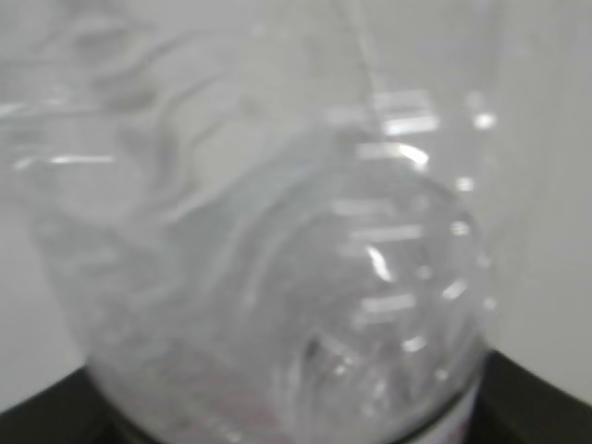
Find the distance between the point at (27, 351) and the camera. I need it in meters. Maybe 0.201 meters.
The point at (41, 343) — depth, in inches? It's roughly 8.2 inches from the lens.
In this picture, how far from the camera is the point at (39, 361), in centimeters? Close to 20.5 centimeters.
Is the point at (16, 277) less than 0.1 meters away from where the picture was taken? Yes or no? No.
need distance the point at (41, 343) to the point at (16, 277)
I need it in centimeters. I'd say 3.3 centimeters.
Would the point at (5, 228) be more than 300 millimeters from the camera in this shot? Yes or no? No.
